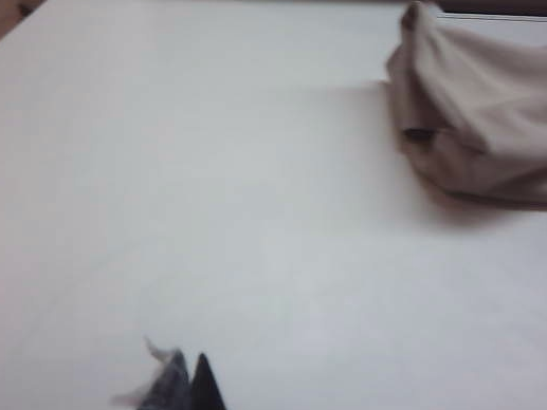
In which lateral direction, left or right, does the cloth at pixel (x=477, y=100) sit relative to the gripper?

right

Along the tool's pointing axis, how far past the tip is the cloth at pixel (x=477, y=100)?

28.0 cm

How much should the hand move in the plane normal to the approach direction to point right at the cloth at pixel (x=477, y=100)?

right: 18.8 cm, down: 4.4 cm

